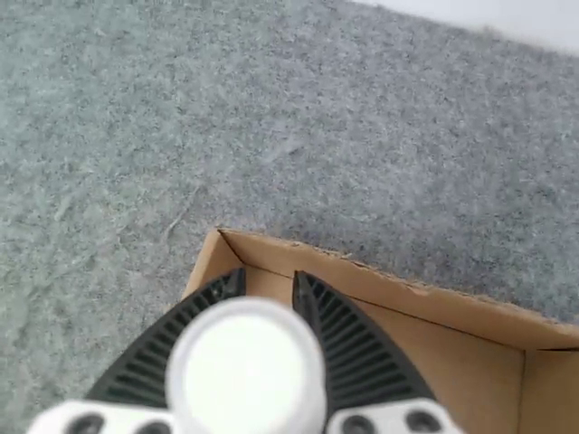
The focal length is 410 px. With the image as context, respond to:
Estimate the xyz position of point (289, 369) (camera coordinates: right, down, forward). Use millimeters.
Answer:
(-2, 30, 82)

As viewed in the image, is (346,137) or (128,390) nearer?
(128,390)

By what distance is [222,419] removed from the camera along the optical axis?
0.076 m

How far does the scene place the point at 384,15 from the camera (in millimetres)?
306

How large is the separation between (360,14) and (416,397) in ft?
0.957

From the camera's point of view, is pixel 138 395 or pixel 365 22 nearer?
pixel 138 395

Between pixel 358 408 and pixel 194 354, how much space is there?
36 millimetres

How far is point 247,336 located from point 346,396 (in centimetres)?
2.6

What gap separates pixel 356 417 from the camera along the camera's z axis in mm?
80

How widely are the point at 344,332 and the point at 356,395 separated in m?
0.017

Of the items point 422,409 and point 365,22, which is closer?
point 422,409

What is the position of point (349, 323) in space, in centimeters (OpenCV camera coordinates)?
(1.4, 2.7, 10.6)

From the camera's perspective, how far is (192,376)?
8.0cm

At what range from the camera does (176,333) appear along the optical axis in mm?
99

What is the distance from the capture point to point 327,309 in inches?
4.38

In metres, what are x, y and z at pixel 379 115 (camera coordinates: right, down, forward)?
(0.056, -0.071, 0.280)

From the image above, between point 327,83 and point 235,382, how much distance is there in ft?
0.812

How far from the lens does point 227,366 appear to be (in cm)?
8.0

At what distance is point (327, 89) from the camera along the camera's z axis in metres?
0.287

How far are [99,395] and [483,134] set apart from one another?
27.0cm

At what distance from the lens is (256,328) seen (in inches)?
3.33
